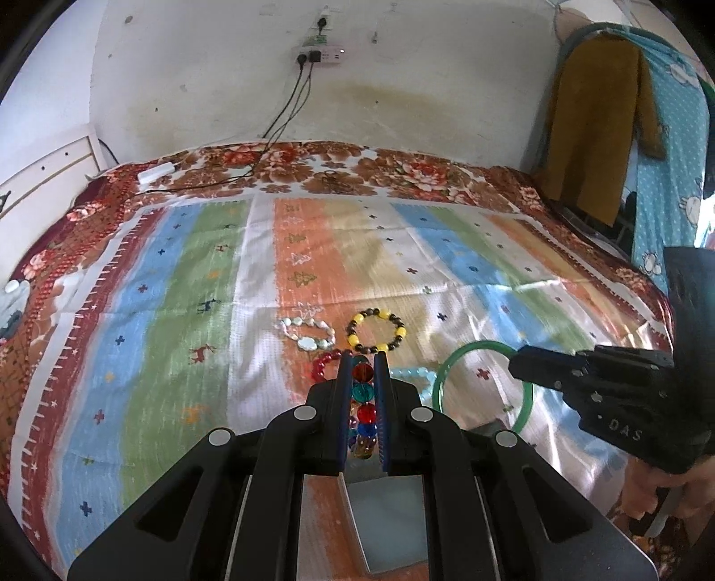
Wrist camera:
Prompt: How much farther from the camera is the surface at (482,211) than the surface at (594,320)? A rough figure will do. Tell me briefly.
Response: Around 43 centimetres, I think.

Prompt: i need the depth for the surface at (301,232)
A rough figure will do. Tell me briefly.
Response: About 54 centimetres.

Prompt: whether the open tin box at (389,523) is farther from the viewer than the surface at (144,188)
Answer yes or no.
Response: no

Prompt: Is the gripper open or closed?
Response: Nearly closed, with a small gap.

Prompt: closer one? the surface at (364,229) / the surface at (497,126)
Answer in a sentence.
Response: The nearer one is the surface at (364,229).

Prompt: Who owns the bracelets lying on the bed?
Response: Can't tell from the photo.

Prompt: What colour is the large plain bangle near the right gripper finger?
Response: The large plain bangle is green.

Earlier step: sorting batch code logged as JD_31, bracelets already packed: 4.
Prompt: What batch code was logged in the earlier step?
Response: JD_31

